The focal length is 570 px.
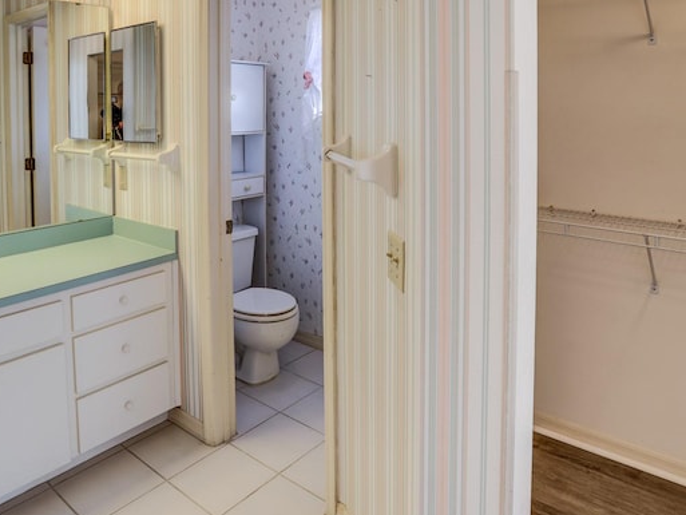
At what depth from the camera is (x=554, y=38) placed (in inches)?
92.2

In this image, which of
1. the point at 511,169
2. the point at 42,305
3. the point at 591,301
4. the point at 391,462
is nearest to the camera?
the point at 511,169

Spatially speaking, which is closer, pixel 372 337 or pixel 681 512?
pixel 372 337

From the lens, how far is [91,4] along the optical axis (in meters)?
2.55

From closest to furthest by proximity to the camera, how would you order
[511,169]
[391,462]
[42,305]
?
[511,169], [391,462], [42,305]

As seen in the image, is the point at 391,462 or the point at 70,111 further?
the point at 70,111

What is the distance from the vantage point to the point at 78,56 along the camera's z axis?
2513mm

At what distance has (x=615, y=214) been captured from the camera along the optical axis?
229cm

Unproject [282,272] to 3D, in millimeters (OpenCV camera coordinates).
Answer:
(-388, 94, 3706)

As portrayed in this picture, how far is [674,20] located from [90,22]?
2.38 m

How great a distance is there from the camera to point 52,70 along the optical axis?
245 centimetres

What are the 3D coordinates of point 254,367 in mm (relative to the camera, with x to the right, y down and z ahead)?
(-477, 591, 3117)

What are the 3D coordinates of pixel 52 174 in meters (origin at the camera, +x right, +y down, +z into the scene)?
(-1.27, -0.36, 2.50)

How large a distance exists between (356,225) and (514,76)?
97cm

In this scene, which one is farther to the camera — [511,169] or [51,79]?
[51,79]

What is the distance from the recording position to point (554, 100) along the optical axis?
2.39 meters

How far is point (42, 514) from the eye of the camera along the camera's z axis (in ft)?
6.93

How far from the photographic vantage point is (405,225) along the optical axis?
1.10 meters

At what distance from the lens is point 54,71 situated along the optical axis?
8.05ft

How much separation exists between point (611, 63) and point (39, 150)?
7.77 feet

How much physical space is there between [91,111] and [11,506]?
164 centimetres

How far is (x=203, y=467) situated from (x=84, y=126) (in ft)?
5.17

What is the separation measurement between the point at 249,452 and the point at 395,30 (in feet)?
6.35
